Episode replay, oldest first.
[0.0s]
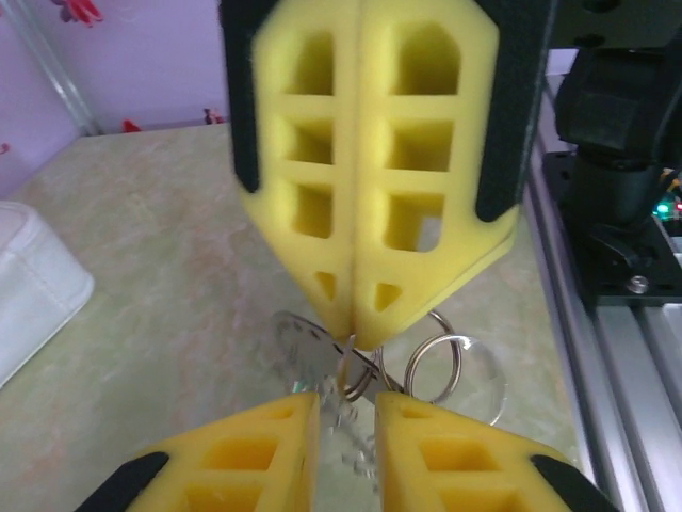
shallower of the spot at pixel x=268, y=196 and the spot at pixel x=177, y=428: The spot at pixel x=268, y=196
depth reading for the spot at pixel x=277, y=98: 6.9 centimetres
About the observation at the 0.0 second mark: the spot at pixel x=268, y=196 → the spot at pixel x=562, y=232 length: 34.9 centimetres
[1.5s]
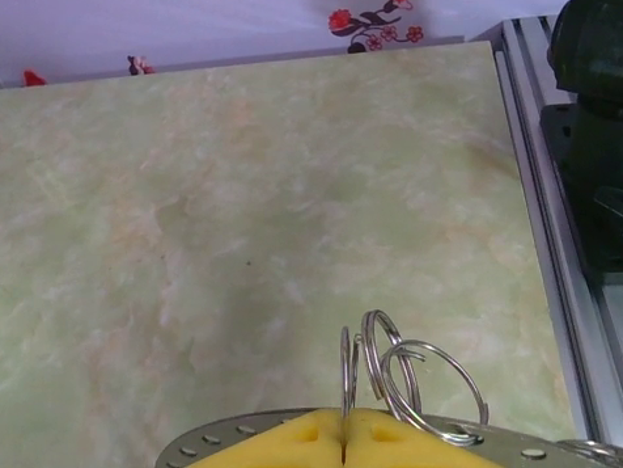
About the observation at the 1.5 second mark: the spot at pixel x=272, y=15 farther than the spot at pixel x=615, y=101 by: 35.8 centimetres
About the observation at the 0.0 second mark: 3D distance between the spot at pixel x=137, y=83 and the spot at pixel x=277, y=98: 76.8 centimetres
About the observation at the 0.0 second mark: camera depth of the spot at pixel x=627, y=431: 24.2 centimetres
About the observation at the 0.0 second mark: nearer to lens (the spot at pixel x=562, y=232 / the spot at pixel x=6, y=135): The spot at pixel x=562, y=232
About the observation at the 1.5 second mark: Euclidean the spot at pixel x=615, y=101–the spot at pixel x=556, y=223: 8.8 centimetres
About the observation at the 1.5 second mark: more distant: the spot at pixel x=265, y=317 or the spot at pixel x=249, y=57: The spot at pixel x=249, y=57
